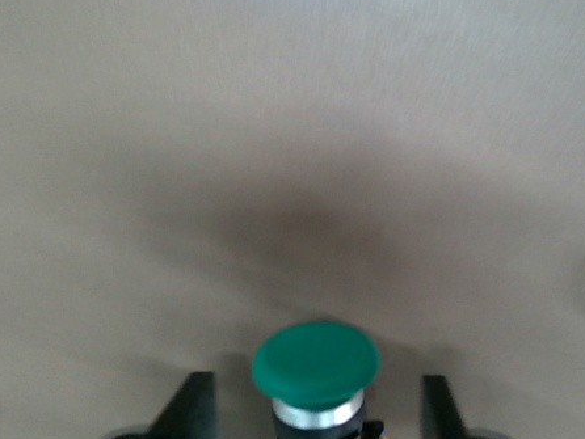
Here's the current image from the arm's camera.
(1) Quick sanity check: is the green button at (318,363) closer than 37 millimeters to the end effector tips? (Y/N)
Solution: Y.
